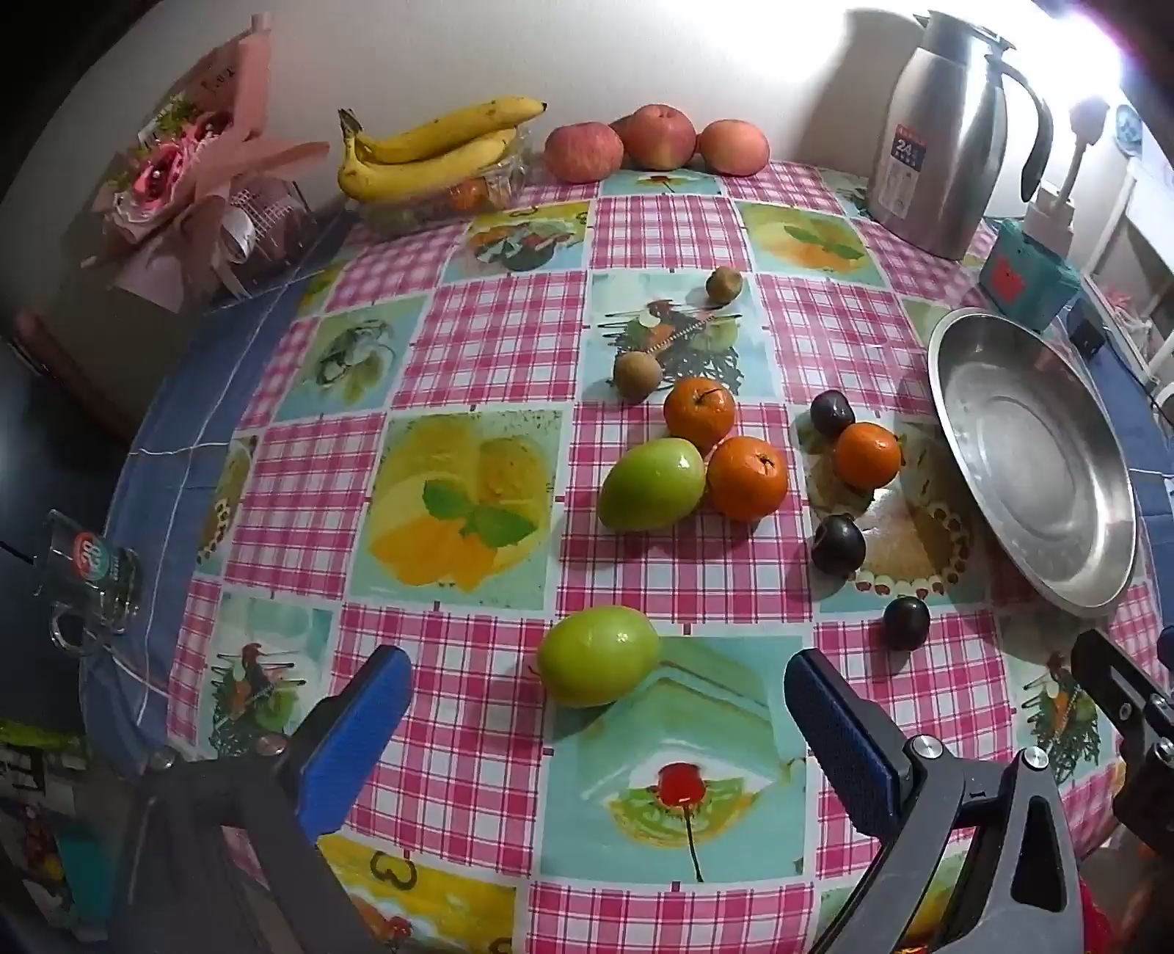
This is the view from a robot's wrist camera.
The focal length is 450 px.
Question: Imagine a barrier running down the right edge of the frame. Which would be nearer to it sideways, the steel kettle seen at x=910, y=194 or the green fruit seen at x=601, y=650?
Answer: The steel kettle.

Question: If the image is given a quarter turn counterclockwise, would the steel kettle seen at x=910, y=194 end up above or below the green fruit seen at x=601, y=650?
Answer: Above.

